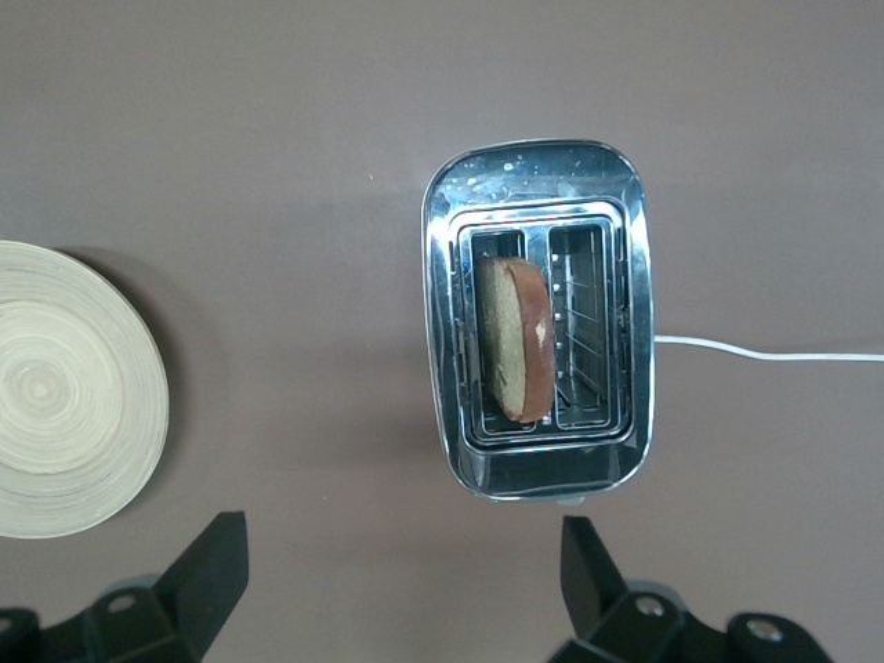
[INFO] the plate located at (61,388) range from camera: 55 cm
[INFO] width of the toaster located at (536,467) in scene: 15 cm
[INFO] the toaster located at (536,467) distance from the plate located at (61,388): 50 cm
